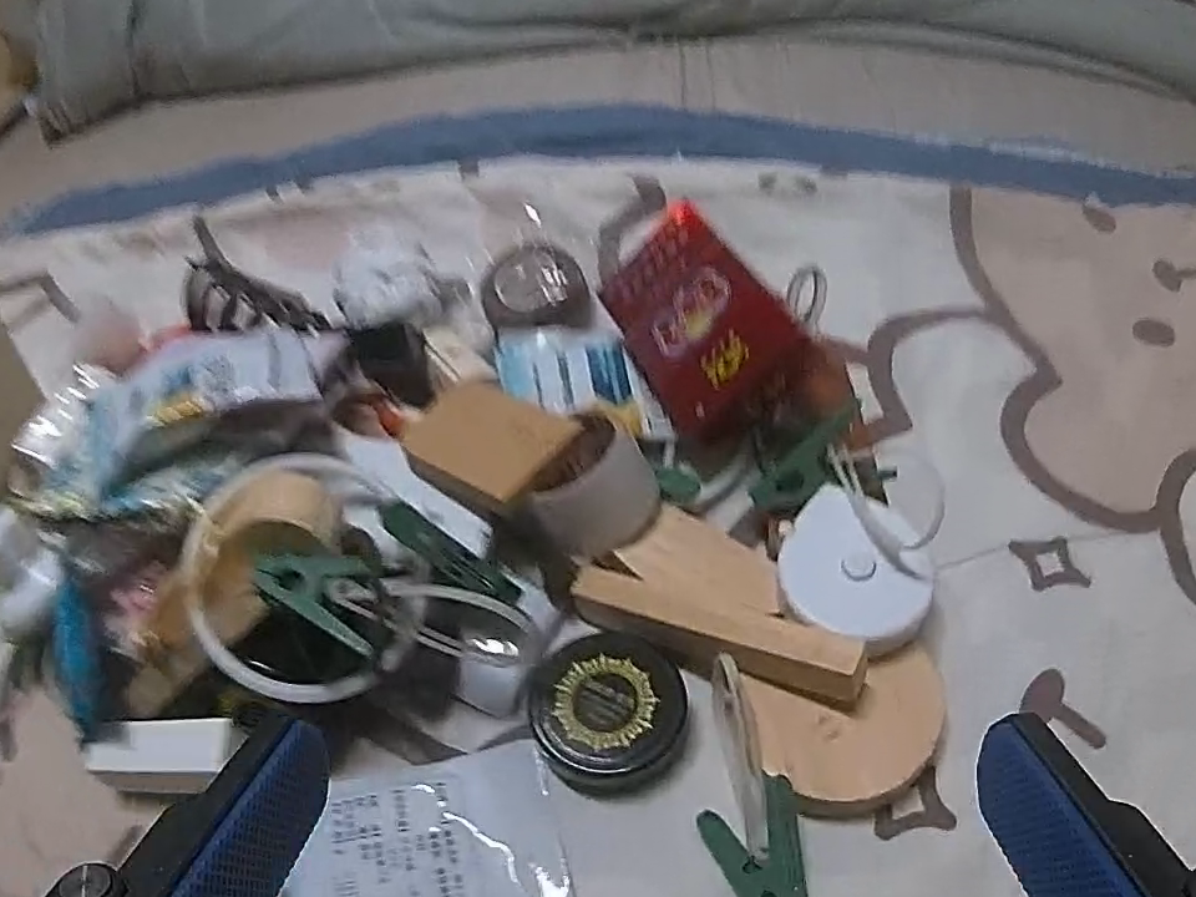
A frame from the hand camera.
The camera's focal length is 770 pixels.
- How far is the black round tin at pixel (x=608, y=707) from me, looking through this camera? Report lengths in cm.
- 20.1 cm
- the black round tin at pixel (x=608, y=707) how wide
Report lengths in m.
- 0.044 m
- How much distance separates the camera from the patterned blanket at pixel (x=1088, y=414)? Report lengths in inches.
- 9.9 in
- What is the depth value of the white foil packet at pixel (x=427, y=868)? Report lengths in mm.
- 187 mm
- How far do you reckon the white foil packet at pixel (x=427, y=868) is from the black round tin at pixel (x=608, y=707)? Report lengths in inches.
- 2.8 in
